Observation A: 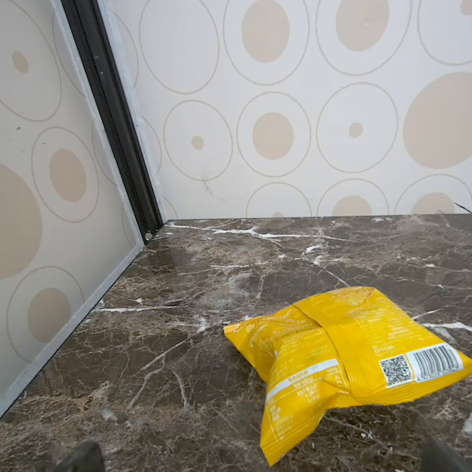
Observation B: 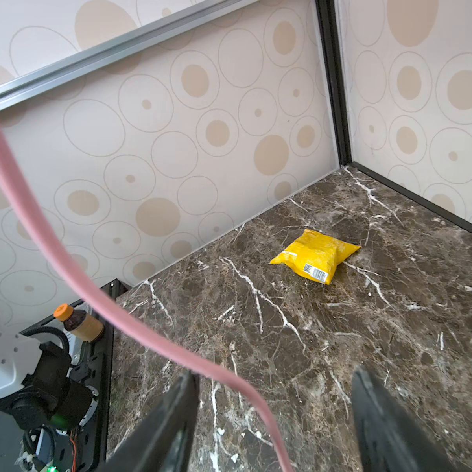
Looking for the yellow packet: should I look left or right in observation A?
right
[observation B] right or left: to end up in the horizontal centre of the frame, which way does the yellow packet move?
left
